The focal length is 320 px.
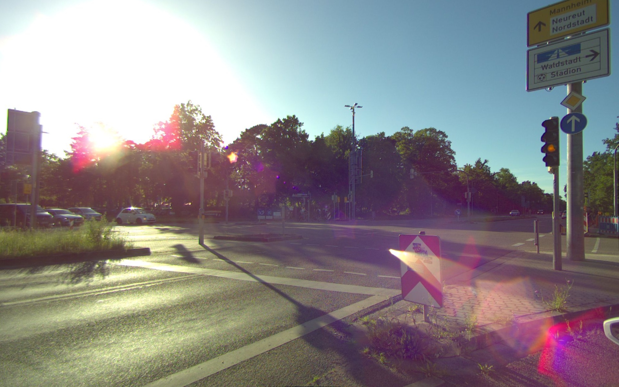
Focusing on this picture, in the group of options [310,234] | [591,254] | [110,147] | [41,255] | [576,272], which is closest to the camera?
[576,272]

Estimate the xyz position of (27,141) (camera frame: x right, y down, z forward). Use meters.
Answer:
(-18.69, -3.46, 20.86)

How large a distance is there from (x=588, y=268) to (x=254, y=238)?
32.7ft

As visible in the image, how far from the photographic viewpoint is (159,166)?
45.9 meters

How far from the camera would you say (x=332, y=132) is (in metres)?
65.8

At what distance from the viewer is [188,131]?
51743mm

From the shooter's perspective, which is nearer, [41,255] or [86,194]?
[41,255]

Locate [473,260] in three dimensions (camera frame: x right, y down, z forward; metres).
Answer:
(4.21, 1.62, 8.26)

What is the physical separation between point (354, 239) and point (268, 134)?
53.8 meters

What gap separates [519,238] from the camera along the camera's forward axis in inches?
556

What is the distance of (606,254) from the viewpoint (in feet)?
30.5

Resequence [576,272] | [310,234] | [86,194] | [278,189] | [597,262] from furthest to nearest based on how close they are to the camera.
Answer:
[86,194], [278,189], [310,234], [597,262], [576,272]

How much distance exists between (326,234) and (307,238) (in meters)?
2.16

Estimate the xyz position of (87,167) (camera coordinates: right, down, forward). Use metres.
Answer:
(-47.87, -5.85, 67.64)

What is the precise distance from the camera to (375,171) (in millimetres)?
63637

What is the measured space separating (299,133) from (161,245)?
176 feet

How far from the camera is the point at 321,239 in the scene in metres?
12.6

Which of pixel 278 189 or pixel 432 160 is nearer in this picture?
pixel 278 189

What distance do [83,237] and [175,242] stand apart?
2.86 metres

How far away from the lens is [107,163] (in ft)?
223

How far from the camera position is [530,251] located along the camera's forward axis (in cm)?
997

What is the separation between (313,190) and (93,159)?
52493mm
